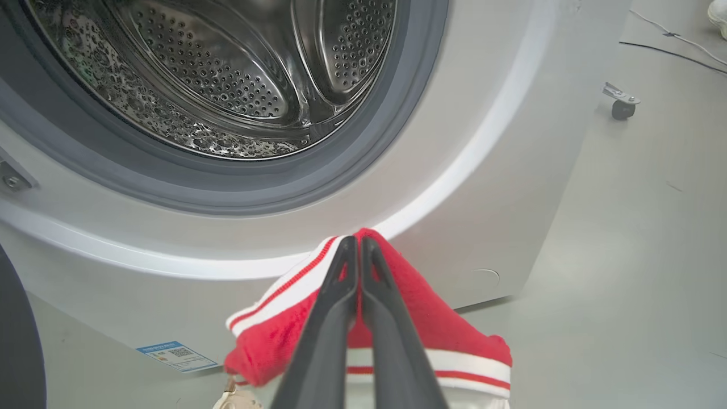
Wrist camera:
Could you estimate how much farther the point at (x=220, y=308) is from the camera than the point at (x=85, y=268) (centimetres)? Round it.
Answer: 7
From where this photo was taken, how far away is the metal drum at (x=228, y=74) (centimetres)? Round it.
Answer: 48
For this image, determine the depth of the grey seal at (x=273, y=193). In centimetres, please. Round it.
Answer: 25
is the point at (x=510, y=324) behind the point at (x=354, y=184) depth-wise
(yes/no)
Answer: yes
